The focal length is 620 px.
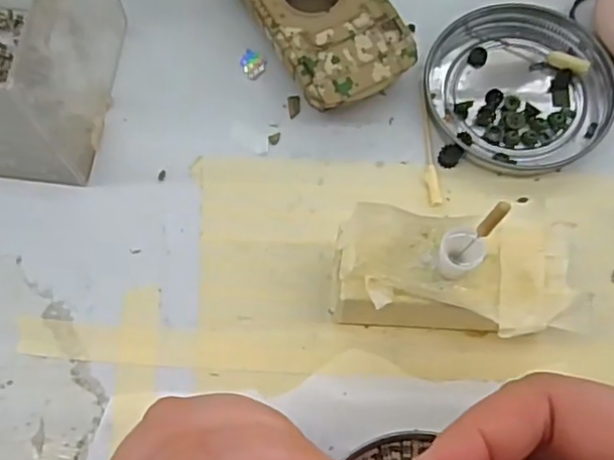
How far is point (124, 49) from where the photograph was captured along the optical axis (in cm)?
29.2

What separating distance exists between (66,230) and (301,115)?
0.366 feet

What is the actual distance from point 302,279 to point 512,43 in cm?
14.5

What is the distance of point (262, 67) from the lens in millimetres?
288

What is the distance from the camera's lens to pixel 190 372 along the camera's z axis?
23.5cm

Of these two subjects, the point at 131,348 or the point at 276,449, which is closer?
the point at 276,449

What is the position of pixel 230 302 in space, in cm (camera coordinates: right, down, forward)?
(-3.0, 3.0, 24.3)

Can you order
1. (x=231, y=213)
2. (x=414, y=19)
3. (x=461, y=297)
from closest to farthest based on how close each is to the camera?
(x=461, y=297) → (x=231, y=213) → (x=414, y=19)

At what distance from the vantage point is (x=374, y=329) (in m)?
0.240

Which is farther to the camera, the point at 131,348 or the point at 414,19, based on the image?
the point at 414,19

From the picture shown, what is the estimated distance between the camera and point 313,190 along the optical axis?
26.3cm

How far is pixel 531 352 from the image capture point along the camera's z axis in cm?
23.4

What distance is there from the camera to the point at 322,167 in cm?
26.9

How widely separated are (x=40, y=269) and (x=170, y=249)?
0.054 metres

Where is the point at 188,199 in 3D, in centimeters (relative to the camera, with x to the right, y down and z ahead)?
(-5.0, -1.1, 26.3)

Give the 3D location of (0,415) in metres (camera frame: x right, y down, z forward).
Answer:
(-0.117, 0.071, 0.230)

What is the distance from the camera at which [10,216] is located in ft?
0.860

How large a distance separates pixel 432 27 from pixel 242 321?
0.160 m

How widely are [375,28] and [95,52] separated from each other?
0.125 meters

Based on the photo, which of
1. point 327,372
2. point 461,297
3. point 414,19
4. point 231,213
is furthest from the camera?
point 414,19

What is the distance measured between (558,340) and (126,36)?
0.228m

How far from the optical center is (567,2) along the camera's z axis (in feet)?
0.960
